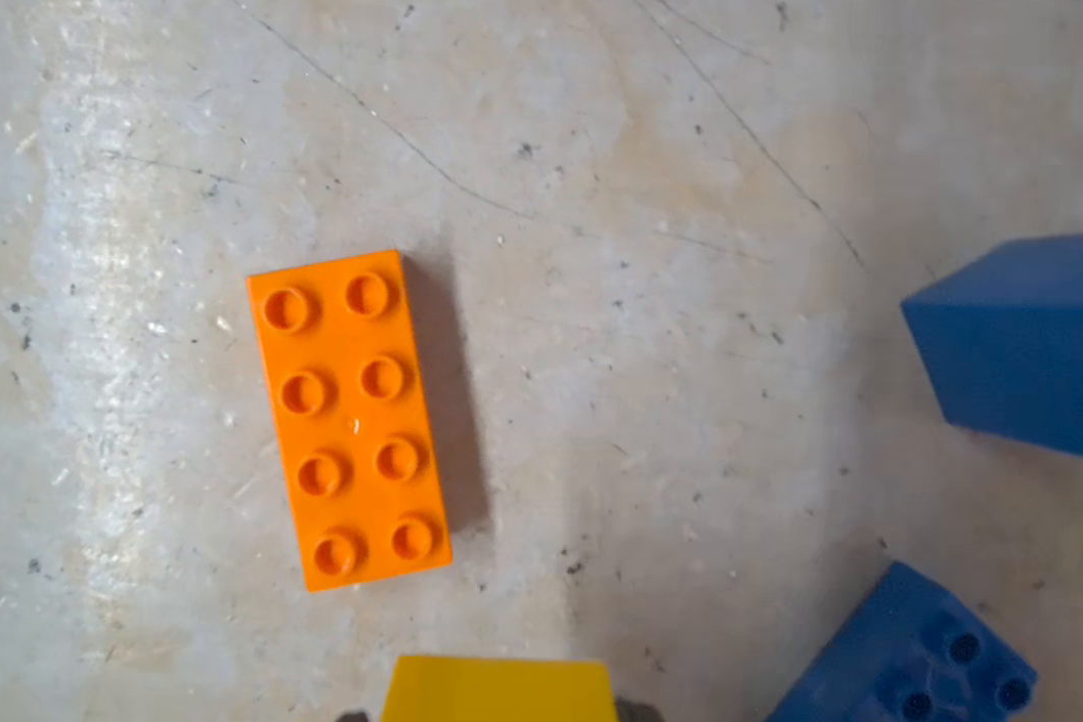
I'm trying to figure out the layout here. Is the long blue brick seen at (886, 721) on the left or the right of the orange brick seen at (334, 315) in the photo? right
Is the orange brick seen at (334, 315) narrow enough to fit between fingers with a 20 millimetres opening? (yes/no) no
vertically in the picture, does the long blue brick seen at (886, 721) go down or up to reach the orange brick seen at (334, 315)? up
